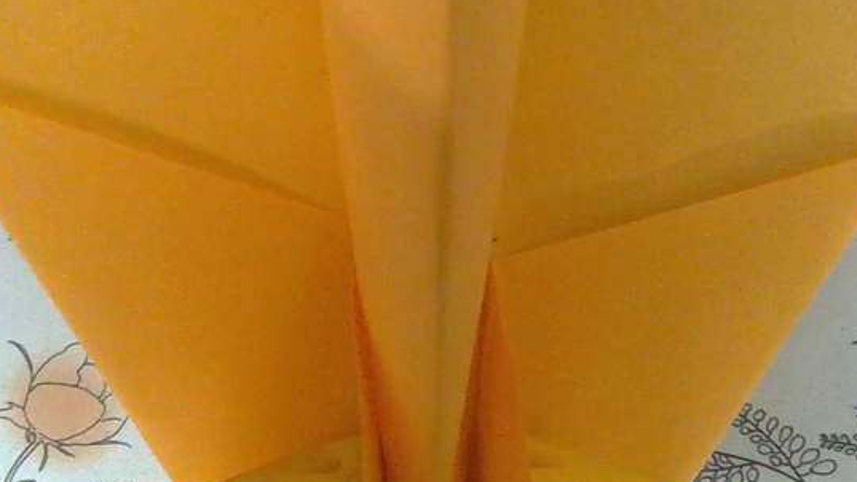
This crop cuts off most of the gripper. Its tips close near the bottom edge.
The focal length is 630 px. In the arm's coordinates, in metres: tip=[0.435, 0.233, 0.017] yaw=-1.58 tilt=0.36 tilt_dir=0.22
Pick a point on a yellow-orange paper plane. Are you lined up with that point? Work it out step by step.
Yellow-orange paper plane: pixel (149, 224)
Where the gripper would land: (432, 460)
Error right in the image ≈ -0.036 m
Error up in the image ≈ 0.037 m
Image right, in the arm's axes = (cos(yaw), sin(yaw)) = (cos(-1.58), sin(-1.58)) = (-0.009, -1.000)
Image up, in the arm's axes = (-sin(yaw), cos(yaw)) = (1.000, -0.009)
Move = error right × image right + error up × image up = -0.036 × (-0.009, -1.000) + 0.037 × (1.000, -0.009) = (0.037, 0.036) m
Target = tip + move = (0.435, 0.233) + (0.037, 0.036) = (0.472, 0.269) m
Distance to move = √(0.037² + 0.036²) = 0.052 m
Lined up (within 0.02 m)? 0.052 ≥ 0.02, so no
